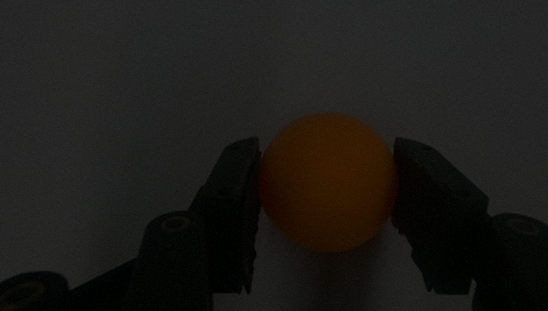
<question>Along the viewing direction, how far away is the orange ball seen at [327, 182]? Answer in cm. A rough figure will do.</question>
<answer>8 centimeters</answer>
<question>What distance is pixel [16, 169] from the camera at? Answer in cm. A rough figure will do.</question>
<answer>15 centimeters</answer>
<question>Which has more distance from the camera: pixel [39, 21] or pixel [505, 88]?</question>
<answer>pixel [39, 21]</answer>
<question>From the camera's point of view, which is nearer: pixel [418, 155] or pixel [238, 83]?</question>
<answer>pixel [418, 155]</answer>
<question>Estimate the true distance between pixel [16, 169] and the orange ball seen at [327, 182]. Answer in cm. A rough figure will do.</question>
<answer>14 centimeters</answer>
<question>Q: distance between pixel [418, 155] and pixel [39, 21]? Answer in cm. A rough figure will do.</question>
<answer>16 centimeters</answer>
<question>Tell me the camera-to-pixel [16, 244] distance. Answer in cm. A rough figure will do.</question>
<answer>14 centimeters</answer>
